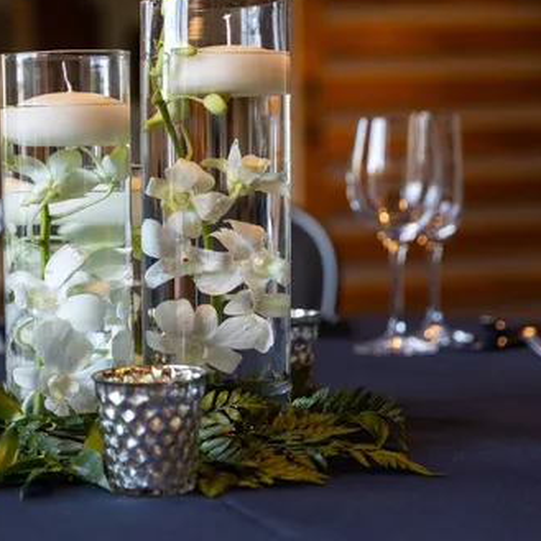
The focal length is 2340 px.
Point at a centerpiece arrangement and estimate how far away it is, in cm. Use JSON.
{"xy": [183, 282], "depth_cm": 153.6}
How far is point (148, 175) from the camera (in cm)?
155.9
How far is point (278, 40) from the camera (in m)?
1.581
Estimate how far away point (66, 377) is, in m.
1.509
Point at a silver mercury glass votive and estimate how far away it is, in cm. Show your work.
Pixel: (150, 426)
Opposite edges: (150, 365), (152, 494)
Span in the image = sqrt((152 - 150)^2 + (494 - 365)^2) = 129 px
Real span ≈ 7.7 cm
Distance = focal length * real span / span in the image = 2340 * 7.7 / 129 = 139.7 cm
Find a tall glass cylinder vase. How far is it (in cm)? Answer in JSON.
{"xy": [216, 186], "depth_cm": 155.4}
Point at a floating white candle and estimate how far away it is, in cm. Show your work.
Pixel: (68, 120)
Opposite edges: (2, 122), (129, 120)
Span in the image = sqrt((129 - 2)^2 + (122 - 120)^2) = 127 px
Real span ≈ 8.3 cm
Distance = focal length * real span / span in the image = 2340 * 8.3 / 127 = 152.9 cm
